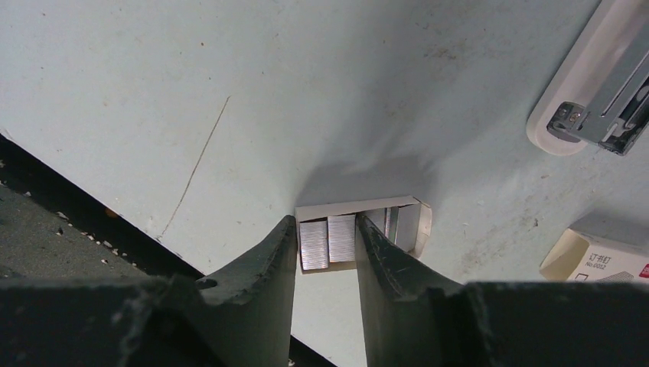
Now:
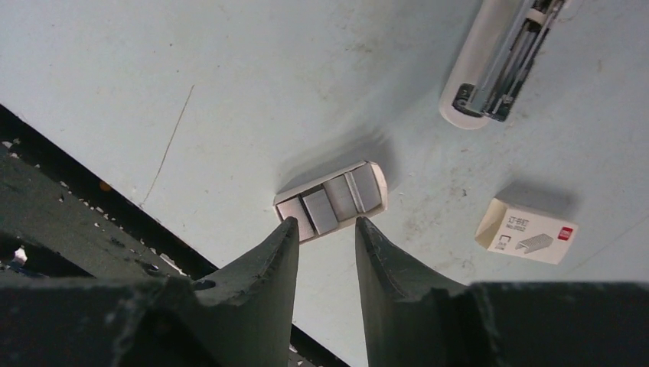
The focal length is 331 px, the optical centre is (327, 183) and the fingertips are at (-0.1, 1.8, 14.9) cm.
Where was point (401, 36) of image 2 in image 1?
[494, 39]
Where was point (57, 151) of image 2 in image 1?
[52, 174]
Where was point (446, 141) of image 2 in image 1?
[526, 165]
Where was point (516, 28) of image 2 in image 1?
out of view
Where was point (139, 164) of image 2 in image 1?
[157, 190]
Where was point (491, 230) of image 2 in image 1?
[560, 264]
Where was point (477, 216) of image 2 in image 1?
[546, 248]
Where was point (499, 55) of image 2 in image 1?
[631, 74]
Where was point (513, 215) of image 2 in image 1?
[595, 252]
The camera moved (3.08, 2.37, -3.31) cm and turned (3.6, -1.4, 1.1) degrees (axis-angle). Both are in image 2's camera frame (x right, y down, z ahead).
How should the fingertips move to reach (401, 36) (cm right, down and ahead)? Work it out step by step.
Match in image 1: (494, 39)
Lens distortion: small
Without the rotation = (494, 39) rotated by (-3.6, 1.4, -1.1) degrees = (497, 58)
Parallax in x = 497 − 401 = 96 px
Pixels from centre = 497 − 327 = 170 px
Depth = (focal length × move right − pixels from centre × move ahead) / parallax = (331 × 3.08 − 170 × (-3.31)) / 96 = (1019.48 − (-562.7)) / 96 = 1582.18 / 96 = 16.5 cm
Right of the camera = (x − centre x) × depth / focal length = (401 − 327) × 16.5 / 331 = 3.7 cm
Down from the camera = (y − centre y) × depth / focal length = (36 − 183) × 16.5 / 331 = -7.3 cm
Offset = (right, down, depth) − fingertips = (3.7, -7.3, 16.5) − (-0.1, 1.8, 14.9) = (3.8, -9.1, 1.6) cm
Between the fingers? no
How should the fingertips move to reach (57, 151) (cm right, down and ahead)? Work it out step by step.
Match in image 1: (52, 174)
Lens distortion: small
Without the rotation = (52, 174) rotated by (-3.6, 1.4, -1.1) degrees = (65, 200)
Parallax in y = 200 − 151 = 49 px
Pixels from centre = 200 − 183 = 17 px
Depth = (focal length × move down − pixels from centre × move ahead) / parallax = (331 × 2.37 − 17 × (-3.31)) / 49 = (784.47 − (-56.27)) / 49 = 840.74 / 49 = 17.2 cm
Right of the camera ≈ -14.3 cm
Down from the camera ≈ -1.7 cm
Offset = (right, down, depth) − fingertips = (-14.3, -1.7, 17.2) − (-0.1, 1.8, 14.9) = (-14.2, -3.5, 2.3) cm
Between the fingers? no
